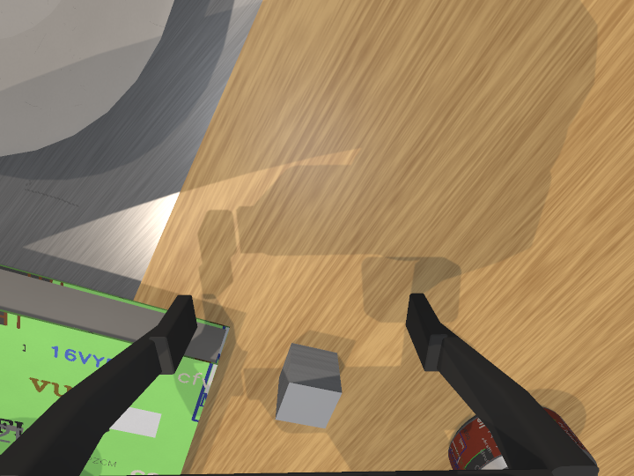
As the crow flies, the book at <78, 342> to the cube at <308, 386> is 11.3cm.
Ranking the surface at <387, 3> and the surface at <291, 207> by depth, the farther comes out as the surface at <291, 207>.
The surface at <21, 229> lies at a distance from the surface at <291, 207> of about 13.4cm.
Out of the surface at <571, 347> and the book at <78, 342>, the one further from the camera is the surface at <571, 347>.
Taking depth into account, the surface at <320, 350> and the surface at <387, 3> are 17.6cm apart.
Comparing the surface at <320, 350> and the surface at <357, 182>, the more distant object is the surface at <320, 350>.
